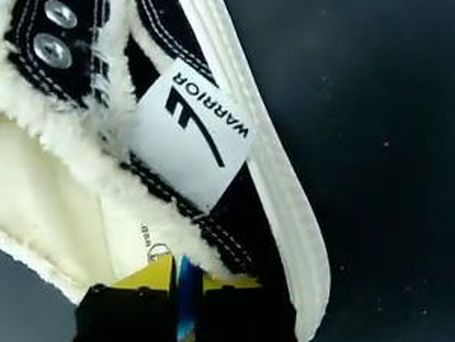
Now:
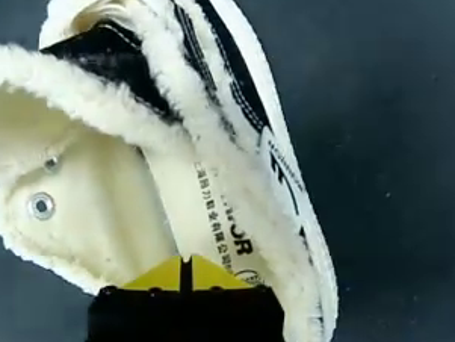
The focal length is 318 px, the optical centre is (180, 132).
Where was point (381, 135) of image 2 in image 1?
[369, 66]
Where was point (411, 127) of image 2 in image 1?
[409, 53]
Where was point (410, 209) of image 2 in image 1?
[418, 161]
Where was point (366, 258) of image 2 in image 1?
[363, 228]
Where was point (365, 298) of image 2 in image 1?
[365, 281]
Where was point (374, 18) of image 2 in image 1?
out of view
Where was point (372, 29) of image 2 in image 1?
out of view
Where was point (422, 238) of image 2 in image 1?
[437, 200]
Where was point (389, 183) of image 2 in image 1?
[386, 128]
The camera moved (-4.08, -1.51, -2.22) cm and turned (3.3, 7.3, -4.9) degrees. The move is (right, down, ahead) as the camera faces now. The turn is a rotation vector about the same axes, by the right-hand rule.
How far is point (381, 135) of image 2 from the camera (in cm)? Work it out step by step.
Same point in image 1: (369, 66)
Lens distortion: too large to triangulate
Depth by eye ≈ 13.8 cm
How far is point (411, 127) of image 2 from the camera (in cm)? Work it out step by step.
Same point in image 1: (409, 53)
Lens distortion: too large to triangulate
Depth by eye ≈ 13.1 cm
